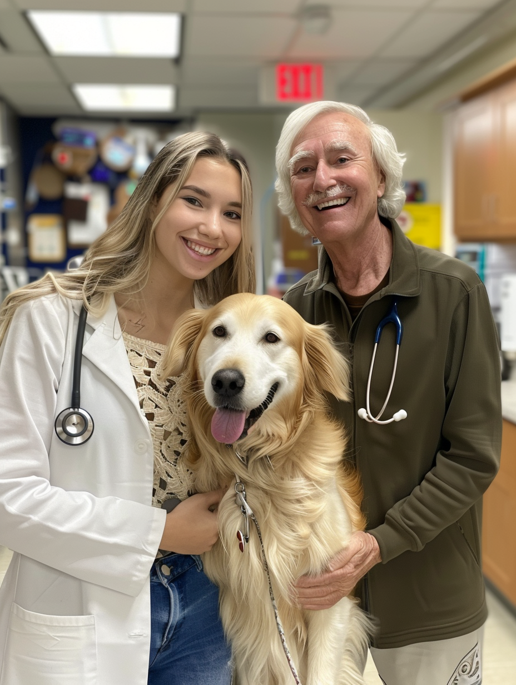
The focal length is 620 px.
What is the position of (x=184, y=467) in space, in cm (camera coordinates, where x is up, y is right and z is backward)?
(-26, -15, -129)

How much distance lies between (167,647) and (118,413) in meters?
0.50

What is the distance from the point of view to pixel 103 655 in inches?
44.6

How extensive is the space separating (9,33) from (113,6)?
40.6 inches

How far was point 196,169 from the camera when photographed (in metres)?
1.30

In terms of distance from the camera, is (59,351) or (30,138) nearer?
(59,351)

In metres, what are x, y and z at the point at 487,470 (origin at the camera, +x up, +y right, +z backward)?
(-0.27, 0.48, -1.29)

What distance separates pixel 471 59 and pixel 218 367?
16.7 ft

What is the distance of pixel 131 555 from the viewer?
44.7 inches

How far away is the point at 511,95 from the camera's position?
3635mm

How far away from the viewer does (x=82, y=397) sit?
1.16 m

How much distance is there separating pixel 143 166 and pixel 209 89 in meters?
1.58

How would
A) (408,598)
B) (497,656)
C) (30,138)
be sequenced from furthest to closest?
(30,138)
(497,656)
(408,598)

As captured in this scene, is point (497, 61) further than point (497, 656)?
Yes

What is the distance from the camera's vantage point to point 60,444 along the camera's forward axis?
1137 millimetres

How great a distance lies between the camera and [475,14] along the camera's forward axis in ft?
13.8

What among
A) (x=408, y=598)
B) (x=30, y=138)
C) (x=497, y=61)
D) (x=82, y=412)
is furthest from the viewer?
(x=30, y=138)

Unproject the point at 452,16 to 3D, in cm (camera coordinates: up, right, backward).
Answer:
(224, 133, -423)

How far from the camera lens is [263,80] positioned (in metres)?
5.25

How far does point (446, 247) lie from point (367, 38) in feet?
5.62

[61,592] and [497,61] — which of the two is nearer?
[61,592]

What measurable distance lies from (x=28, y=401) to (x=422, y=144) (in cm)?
488

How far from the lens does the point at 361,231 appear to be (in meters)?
1.42
